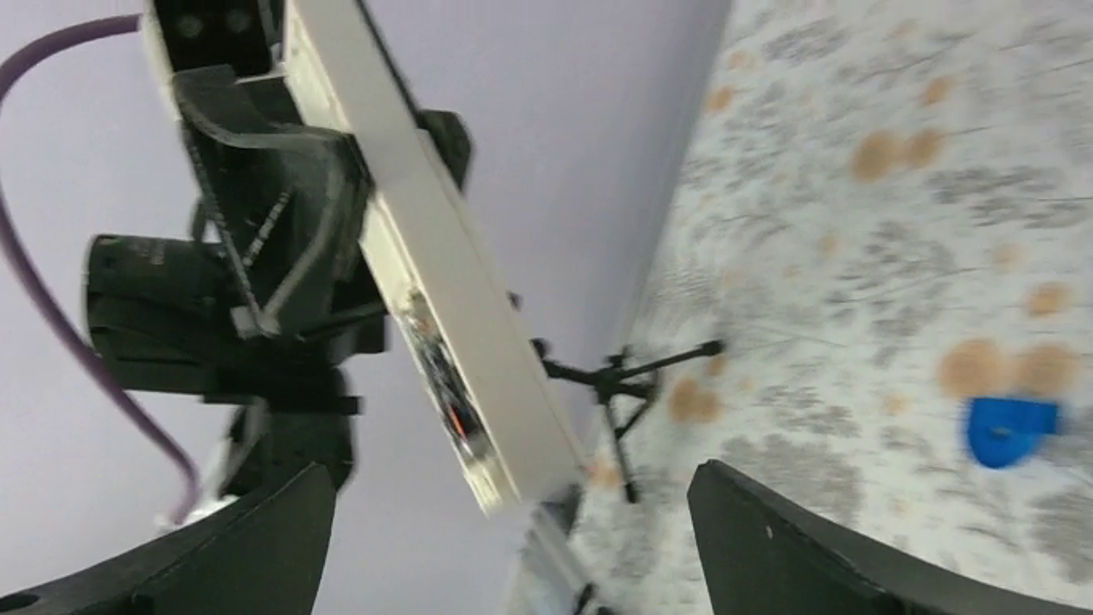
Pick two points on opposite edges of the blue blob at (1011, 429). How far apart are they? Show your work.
Real size ~ 3.6 cm
Edge pixels: (1010, 465), (1013, 398)
Size in the image = sqrt((1013 - 1010)**2 + (465 - 398)**2) = 67 px
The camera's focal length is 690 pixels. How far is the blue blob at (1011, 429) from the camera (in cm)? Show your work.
Depth = focal length * real size / size in the image = 690 * 3.6 / 67 = 37.1 cm
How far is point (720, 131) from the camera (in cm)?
67.5
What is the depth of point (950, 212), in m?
0.438
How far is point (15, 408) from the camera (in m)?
0.681
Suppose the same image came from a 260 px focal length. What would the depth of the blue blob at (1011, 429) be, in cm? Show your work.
Depth = focal length * real size / size in the image = 260 * 3.6 / 67 = 14.0 cm
